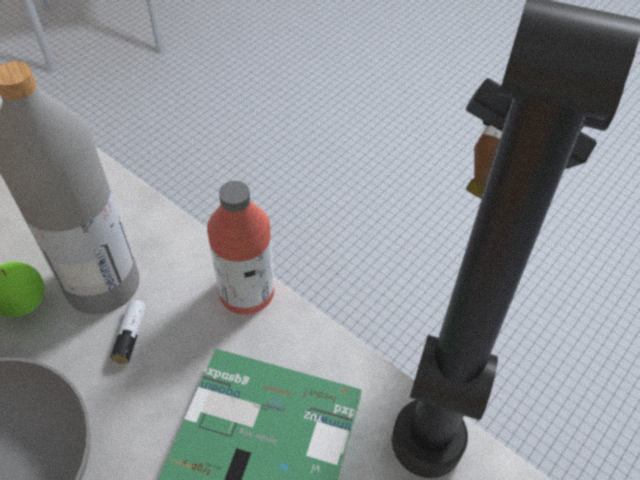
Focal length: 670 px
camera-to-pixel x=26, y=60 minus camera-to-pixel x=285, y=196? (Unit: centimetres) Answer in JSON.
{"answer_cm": 36.5}

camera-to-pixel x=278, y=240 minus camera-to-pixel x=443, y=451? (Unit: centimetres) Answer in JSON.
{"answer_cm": 128.6}

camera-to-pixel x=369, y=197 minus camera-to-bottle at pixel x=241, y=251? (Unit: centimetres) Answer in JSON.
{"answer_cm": 136.0}

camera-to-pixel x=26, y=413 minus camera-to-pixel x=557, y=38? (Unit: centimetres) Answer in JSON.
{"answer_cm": 33.8}

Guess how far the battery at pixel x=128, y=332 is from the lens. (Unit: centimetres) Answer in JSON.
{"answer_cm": 73.8}

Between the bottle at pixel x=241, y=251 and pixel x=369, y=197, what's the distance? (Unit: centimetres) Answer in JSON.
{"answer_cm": 138.6}

